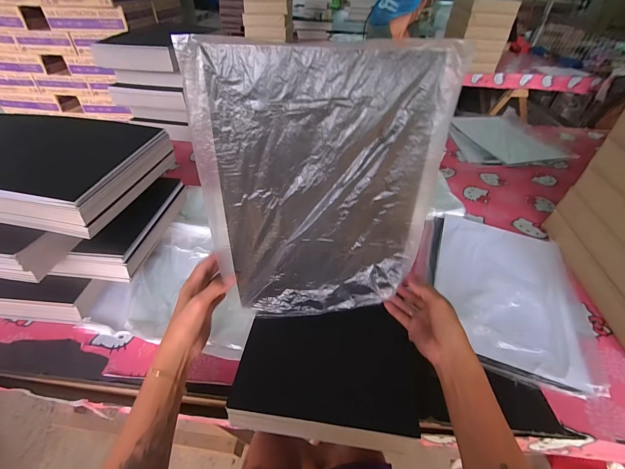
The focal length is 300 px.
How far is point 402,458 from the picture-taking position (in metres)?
1.142

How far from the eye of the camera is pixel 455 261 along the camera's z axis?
27.38 inches

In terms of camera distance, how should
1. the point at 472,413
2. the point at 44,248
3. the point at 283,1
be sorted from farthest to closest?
1. the point at 283,1
2. the point at 44,248
3. the point at 472,413

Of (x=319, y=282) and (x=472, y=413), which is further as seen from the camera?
(x=319, y=282)

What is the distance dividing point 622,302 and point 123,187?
920 mm

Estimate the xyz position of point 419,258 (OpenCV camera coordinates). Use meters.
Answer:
(0.241, 0.054, 0.685)

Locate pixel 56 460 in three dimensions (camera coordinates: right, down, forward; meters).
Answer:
(-0.944, 0.830, 1.121)

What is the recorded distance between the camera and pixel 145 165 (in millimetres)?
549

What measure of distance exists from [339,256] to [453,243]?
417 millimetres

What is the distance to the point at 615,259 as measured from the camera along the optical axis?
593mm

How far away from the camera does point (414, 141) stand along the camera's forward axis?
1.174ft

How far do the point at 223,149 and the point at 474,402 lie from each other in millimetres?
419

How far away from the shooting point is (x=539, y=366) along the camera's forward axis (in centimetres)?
50.9

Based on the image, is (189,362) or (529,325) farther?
(529,325)

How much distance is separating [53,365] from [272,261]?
413 millimetres

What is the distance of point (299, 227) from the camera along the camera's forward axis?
40.8cm

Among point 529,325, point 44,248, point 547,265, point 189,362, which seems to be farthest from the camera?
point 547,265

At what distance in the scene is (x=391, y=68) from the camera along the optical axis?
31.9 cm

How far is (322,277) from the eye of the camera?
0.475 m

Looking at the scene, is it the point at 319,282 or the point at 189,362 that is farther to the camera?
the point at 319,282

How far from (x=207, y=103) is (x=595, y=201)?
30.96 inches

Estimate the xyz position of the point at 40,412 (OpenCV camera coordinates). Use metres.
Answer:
(-1.109, 0.725, 1.243)

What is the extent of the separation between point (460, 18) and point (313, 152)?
2371mm
